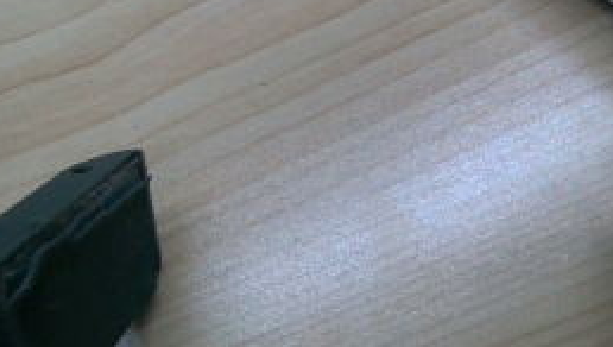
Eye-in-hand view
Work out how far the spot at pixel column 426, row 17 is from the camera's viewpoint.
Answer:
around 4.8 inches
Work out how far the spot at pixel column 65, row 207 is from the camera's viewpoint.
Answer:
around 2.9 inches
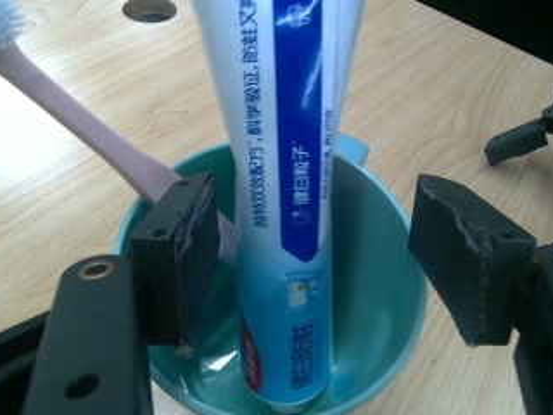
Work out how far the spot at pixel column 88, row 31 is from the camera's viewpoint.
Answer:
around 12.9 inches
Work out how far the spot at pixel column 393, row 286 is from the camera's viewpoint.
Answer:
around 4.7 inches
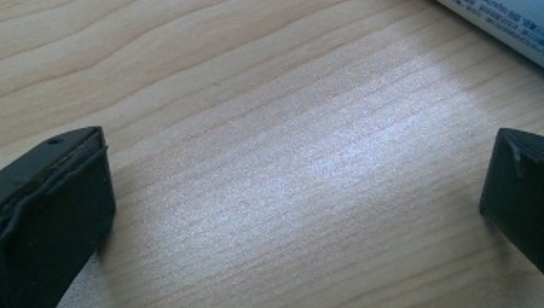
Work out how far the spot at pixel column 222, row 18 is from the camera's viewpoint.
Answer:
around 4.8 inches
Work out how far the spot at pixel column 466, row 161 is from the camera's viewpoint.
Answer:
around 4.2 inches
